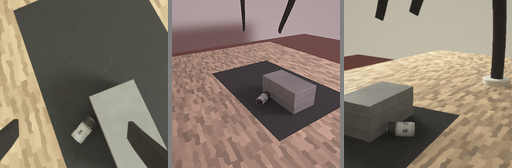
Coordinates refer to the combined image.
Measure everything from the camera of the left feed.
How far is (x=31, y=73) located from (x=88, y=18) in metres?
0.19

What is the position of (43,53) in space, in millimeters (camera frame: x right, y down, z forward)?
(-94, -71, 394)

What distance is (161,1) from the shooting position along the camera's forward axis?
0.40 meters

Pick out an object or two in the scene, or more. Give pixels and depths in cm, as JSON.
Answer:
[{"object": "box", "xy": [115, 125], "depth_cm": 28.9}, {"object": "battery", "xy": [84, 129], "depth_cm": 33.0}]

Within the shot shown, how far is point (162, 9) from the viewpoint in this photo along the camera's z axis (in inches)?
15.61

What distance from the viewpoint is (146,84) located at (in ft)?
1.20

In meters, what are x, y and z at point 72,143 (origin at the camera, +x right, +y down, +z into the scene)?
(-0.024, 0.123, 0.351)

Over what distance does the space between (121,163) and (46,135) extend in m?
0.16

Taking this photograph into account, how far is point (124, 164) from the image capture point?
27.6cm

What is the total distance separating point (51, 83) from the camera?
379 mm

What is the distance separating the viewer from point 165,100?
357mm

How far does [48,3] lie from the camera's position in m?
0.42

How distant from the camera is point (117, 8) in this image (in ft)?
1.32

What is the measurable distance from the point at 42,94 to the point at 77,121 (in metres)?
0.10
